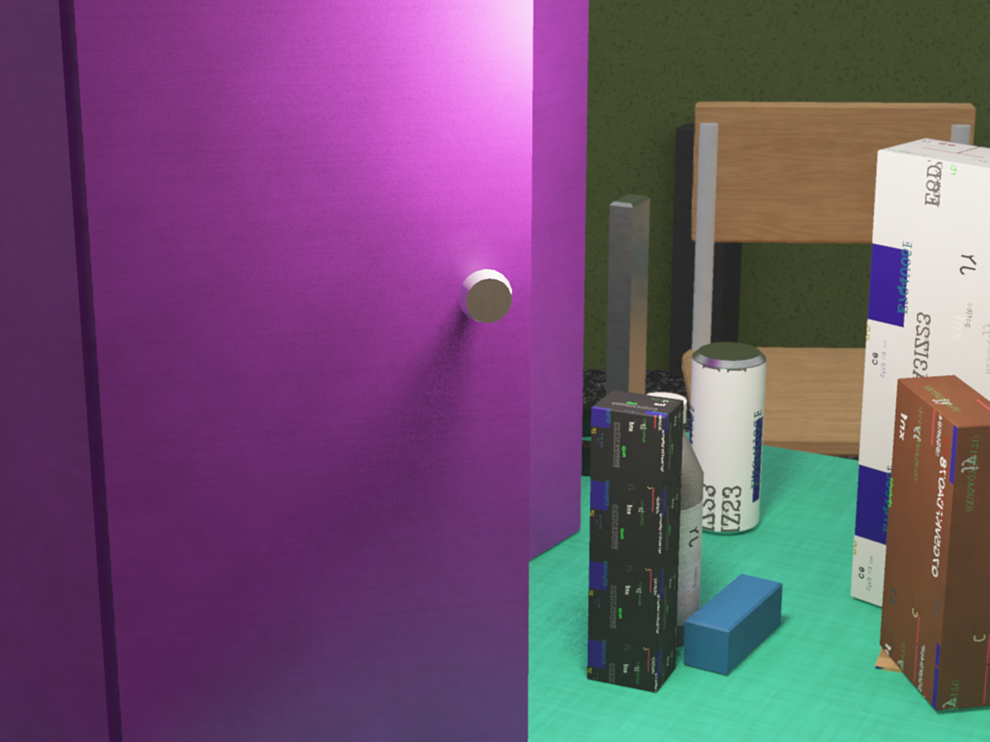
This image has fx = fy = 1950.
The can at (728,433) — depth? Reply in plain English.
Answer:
Depth: 4.6 ft.
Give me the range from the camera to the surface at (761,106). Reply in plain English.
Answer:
I'd estimate 9.7 ft.
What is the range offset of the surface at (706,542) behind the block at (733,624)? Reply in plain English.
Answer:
The surface at (706,542) is 0.7 ft farther back.
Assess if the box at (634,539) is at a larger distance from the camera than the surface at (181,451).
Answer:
Yes.
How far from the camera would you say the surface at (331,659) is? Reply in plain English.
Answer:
The surface at (331,659) sits about 3.5 ft away.
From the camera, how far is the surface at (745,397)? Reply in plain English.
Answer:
Its depth is about 4.6 ft.
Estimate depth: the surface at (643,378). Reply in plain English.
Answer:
Close to 8.7 ft.
